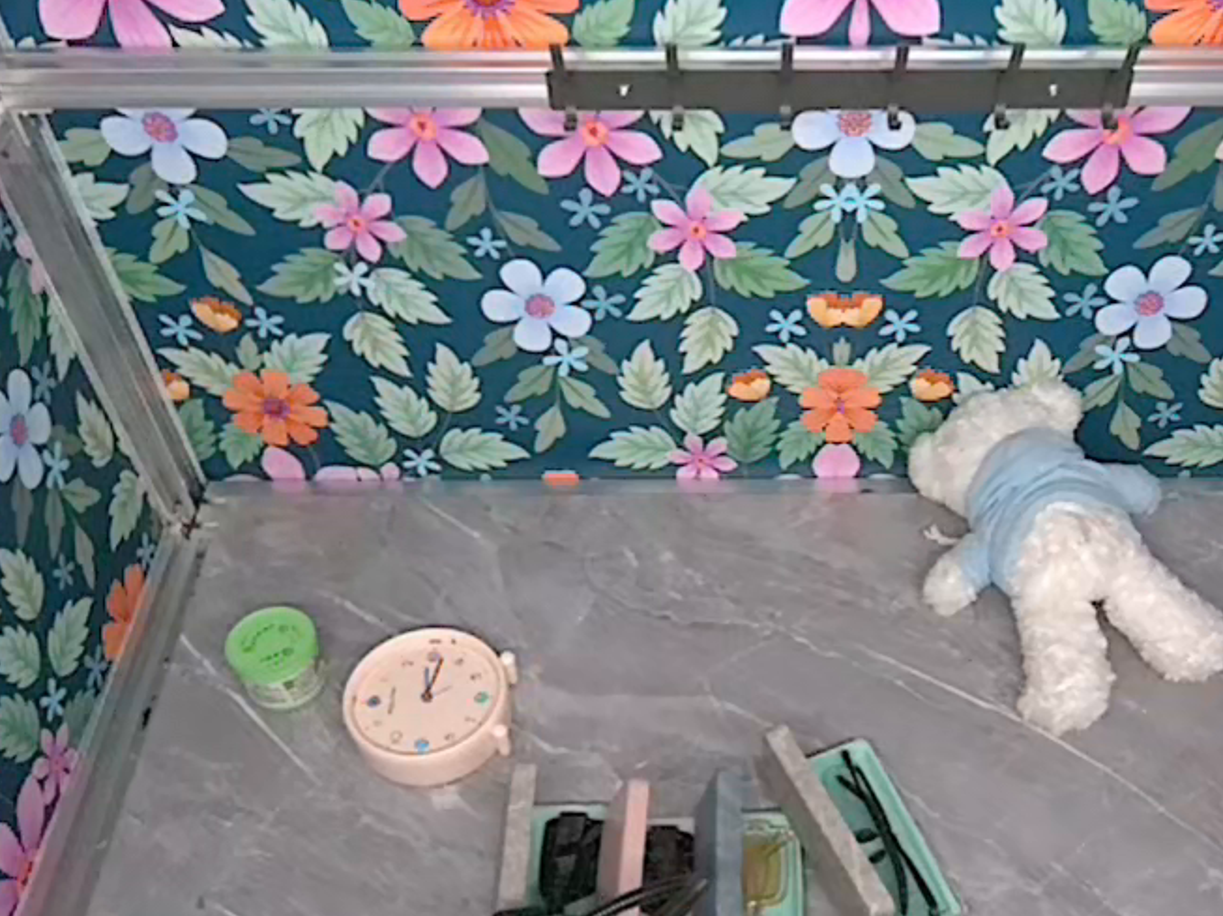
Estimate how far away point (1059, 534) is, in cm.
106.2
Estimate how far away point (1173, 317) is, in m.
1.132
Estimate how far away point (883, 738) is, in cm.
105.8
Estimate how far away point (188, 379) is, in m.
1.175
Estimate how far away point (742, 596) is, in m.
1.150
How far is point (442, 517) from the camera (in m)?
1.204
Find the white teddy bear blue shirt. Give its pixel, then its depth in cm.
(1034, 508), 108.4 cm
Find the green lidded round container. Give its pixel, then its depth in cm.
(274, 652), 105.1 cm
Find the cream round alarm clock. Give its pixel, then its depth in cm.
(426, 705), 104.7 cm
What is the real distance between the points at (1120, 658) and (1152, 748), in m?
0.079
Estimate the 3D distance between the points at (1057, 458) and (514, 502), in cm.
47.7
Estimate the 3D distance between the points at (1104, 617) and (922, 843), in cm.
24.9
